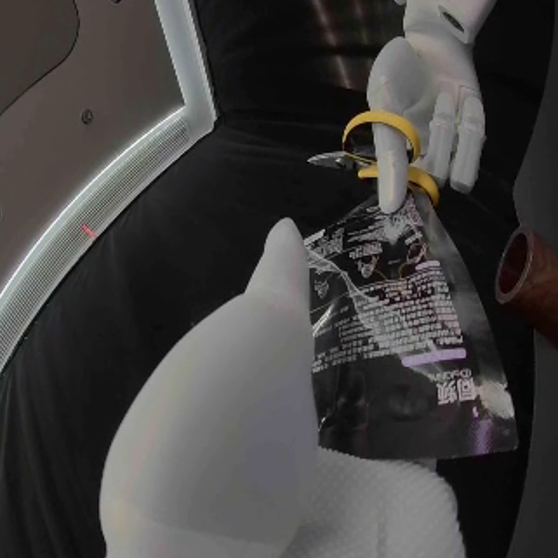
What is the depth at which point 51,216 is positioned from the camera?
2.627 ft

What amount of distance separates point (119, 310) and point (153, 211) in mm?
472

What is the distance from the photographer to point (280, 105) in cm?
120.0

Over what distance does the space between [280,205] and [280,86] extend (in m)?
0.64

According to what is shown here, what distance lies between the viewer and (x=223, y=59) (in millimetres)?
1160

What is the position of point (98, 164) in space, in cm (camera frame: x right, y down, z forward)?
(-90.4, -50.2, 94.5)

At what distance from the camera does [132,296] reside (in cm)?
79.6

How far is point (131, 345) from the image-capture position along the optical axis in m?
0.69

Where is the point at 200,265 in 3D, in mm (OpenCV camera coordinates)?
(-281, -44, 823)

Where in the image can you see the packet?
[398, 338]

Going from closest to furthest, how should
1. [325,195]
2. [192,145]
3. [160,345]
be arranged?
1. [160,345]
2. [325,195]
3. [192,145]

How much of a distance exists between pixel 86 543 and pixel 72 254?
1.06 metres

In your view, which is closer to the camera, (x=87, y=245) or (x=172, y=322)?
(x=172, y=322)

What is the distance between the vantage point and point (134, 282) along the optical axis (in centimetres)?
83.3

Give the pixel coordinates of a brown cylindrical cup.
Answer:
(543,285)

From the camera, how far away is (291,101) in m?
1.16

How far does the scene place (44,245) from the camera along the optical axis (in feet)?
2.59

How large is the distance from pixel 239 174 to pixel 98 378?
0.92 metres
